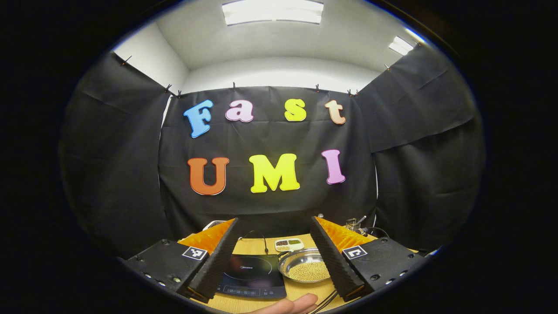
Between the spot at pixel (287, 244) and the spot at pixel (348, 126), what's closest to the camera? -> the spot at pixel (287, 244)
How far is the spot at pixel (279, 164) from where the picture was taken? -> 96.5 centimeters
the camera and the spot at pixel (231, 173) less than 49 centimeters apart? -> no
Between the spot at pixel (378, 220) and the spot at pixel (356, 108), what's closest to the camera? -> the spot at pixel (378, 220)
